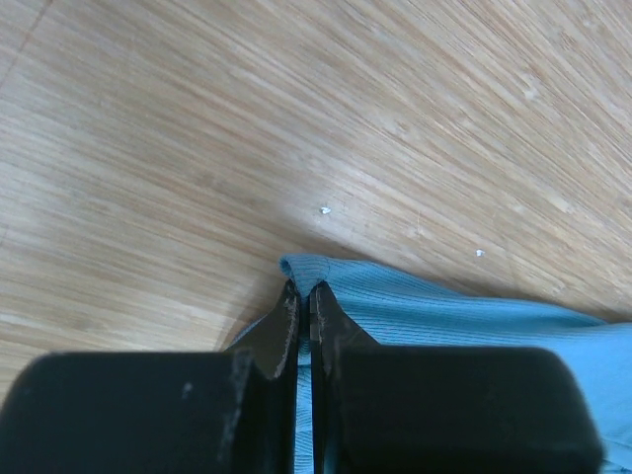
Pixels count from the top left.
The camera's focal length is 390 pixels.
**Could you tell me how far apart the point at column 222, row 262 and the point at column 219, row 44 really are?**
75 millimetres.

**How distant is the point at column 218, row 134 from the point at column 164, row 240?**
42 millimetres.

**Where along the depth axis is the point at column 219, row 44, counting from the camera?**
119 millimetres.

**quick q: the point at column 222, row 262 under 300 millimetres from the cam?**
Yes.

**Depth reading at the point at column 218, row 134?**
130 millimetres.

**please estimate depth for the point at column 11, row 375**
141 millimetres.

